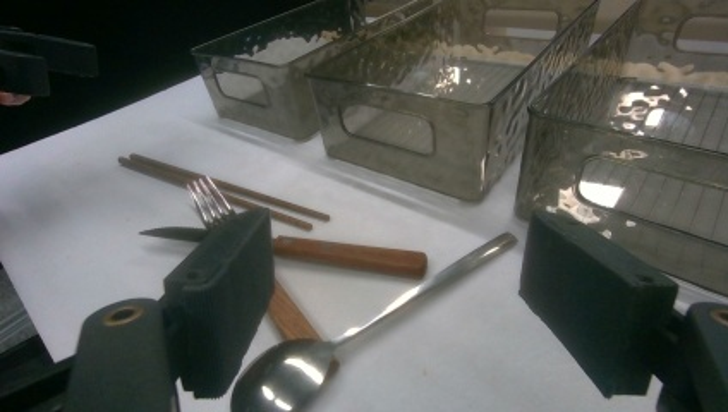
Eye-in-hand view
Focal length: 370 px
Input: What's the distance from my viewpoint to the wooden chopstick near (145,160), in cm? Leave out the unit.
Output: 36.7
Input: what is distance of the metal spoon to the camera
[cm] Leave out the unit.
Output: 17.6
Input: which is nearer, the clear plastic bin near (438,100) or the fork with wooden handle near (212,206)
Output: clear plastic bin
